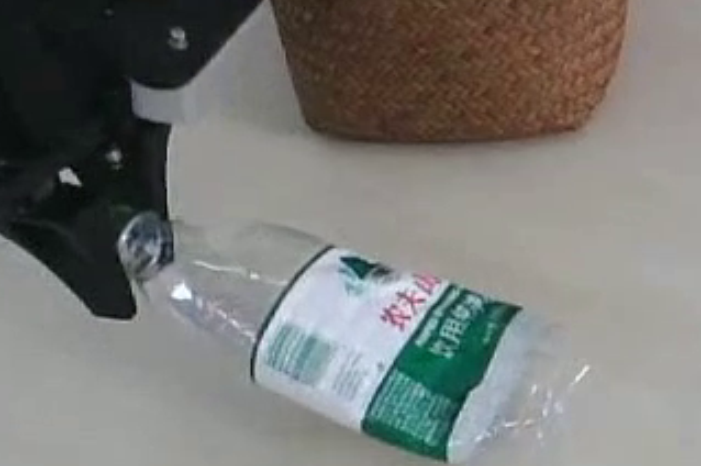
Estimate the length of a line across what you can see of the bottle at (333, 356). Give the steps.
True size ≈ 6.7 cm
Edge pixels: (314, 409), (369, 261)
Size in pixels = √((369 - 314)² + (409 - 261)²) = 158 px
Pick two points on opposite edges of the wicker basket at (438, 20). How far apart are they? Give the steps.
True size ≈ 18.2 cm
Edge pixels: (277, 20), (625, 20)
Size in pixels = 625 - 277 = 348 px
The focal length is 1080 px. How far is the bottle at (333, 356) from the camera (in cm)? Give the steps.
Depth = focal length · true size / size in pixels = 1080 · 6.7 / 158 = 45.8 cm
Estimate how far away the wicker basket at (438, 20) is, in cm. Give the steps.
Depth = focal length · true size / size in pixels = 1080 · 18.2 / 348 = 56.5 cm
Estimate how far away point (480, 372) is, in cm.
42.2
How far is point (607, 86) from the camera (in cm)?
59.9
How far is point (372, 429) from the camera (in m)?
0.427
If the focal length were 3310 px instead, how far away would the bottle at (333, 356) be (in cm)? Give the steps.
Depth = focal length · true size / size in pixels = 3310 · 6.7 / 158 = 140.4 cm
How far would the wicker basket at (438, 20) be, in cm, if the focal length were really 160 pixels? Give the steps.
Depth = focal length · true size / size in pixels = 160 · 18.2 / 348 = 8.4 cm
